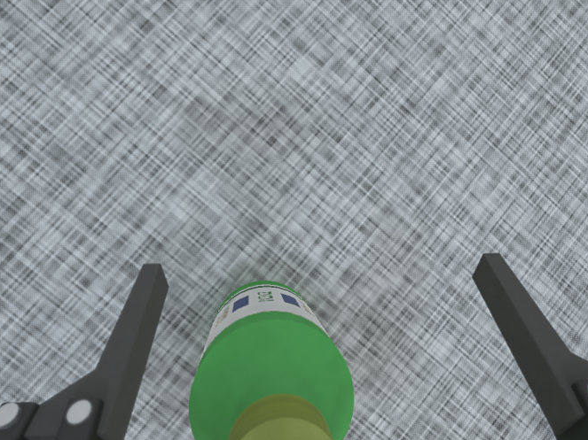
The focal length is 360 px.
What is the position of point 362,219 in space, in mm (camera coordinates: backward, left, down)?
(-225, -42, -1)

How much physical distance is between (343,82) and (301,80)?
26 millimetres

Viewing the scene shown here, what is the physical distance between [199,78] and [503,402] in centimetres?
27.9

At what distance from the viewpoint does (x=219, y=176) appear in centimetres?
21.4

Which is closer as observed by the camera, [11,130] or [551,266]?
[11,130]

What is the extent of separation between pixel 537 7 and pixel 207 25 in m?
0.218

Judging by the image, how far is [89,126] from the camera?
205 millimetres

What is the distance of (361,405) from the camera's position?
0.225 meters

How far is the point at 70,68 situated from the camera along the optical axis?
204 mm

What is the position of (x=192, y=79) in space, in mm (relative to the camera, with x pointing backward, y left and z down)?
(-213, 60, -83)

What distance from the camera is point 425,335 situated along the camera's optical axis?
230 millimetres

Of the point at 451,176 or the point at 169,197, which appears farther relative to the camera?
the point at 451,176

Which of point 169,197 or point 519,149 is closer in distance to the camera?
point 169,197

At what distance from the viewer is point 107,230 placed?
0.678ft

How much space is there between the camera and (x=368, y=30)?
226 mm

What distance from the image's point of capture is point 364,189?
225 mm

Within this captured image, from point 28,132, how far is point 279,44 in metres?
0.152
